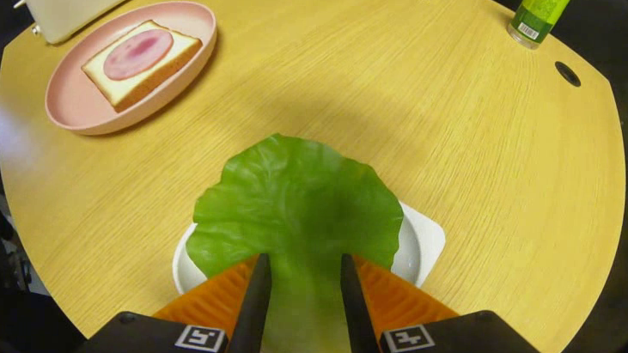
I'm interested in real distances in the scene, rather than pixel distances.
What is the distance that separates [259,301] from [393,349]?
0.062m

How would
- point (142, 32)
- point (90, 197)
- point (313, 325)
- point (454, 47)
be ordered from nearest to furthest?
point (313, 325) < point (90, 197) < point (142, 32) < point (454, 47)

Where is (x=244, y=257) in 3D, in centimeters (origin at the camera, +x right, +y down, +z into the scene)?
(-3.9, 5.3, 15.0)

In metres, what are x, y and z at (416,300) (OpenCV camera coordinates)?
(0.041, 0.059, 0.100)

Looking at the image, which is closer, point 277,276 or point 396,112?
point 277,276

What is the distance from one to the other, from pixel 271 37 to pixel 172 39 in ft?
0.352

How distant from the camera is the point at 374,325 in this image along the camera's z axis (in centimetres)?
8.6

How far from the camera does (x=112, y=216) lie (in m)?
0.176

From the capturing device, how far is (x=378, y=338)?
77 millimetres

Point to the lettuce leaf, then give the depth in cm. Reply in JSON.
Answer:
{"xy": [297, 204], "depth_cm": 16.1}

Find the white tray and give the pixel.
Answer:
[422,247]

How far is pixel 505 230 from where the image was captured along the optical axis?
179 millimetres

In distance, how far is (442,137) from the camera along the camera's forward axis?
0.702 ft

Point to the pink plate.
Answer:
[70,102]

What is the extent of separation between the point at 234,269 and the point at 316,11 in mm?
329

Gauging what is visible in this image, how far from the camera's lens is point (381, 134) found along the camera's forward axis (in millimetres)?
215

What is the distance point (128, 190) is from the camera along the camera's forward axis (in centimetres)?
18.6

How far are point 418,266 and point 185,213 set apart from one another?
0.157m

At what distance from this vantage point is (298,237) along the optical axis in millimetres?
155

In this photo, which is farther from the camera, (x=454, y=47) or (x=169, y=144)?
(x=454, y=47)
